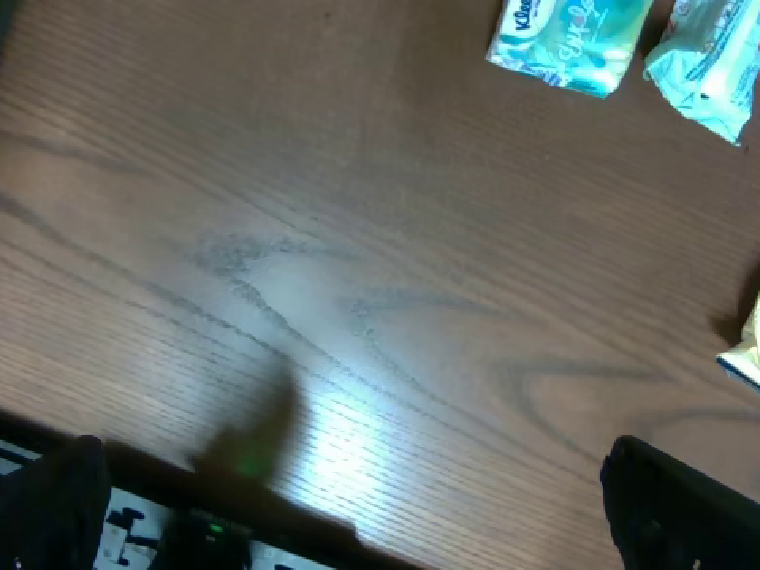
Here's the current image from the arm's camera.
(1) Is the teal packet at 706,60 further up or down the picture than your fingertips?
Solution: Up
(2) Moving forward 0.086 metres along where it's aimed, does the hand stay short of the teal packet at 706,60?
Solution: Yes
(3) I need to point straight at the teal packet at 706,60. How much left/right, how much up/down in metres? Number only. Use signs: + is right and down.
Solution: (0.182, -0.061)
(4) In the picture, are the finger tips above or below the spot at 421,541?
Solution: Above
